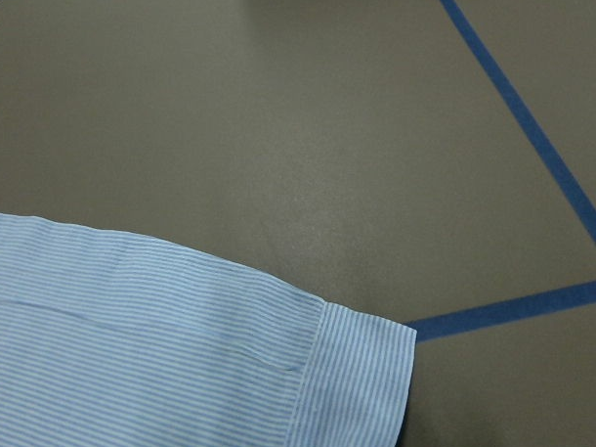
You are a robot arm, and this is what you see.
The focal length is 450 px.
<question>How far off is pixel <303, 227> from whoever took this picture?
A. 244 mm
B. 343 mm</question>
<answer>A. 244 mm</answer>
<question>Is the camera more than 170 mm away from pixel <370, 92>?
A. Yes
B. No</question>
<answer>A. Yes</answer>
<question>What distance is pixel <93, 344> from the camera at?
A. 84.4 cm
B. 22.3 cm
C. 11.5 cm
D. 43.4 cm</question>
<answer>B. 22.3 cm</answer>
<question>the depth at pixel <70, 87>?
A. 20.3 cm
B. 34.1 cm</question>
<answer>B. 34.1 cm</answer>
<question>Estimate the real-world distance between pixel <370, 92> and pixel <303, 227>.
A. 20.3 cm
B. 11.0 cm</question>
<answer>B. 11.0 cm</answer>
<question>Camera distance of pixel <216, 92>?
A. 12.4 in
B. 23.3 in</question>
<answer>A. 12.4 in</answer>
